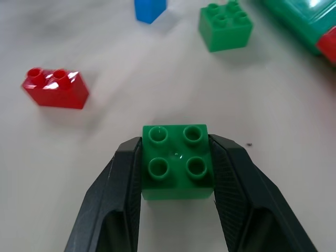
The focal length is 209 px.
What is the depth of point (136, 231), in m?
0.070
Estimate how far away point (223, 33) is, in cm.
15.9
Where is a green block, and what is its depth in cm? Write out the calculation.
Location: (177, 162)
Edges: (176, 125), (178, 199)
Apparent size = √((178 − 176)² + (199 − 125)²) = 74 px
Actual size ≈ 3.5 cm
Depth = focal length × actual size / apparent size = 209 × 3.5 / 74 = 9.9 cm
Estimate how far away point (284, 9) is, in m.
0.153
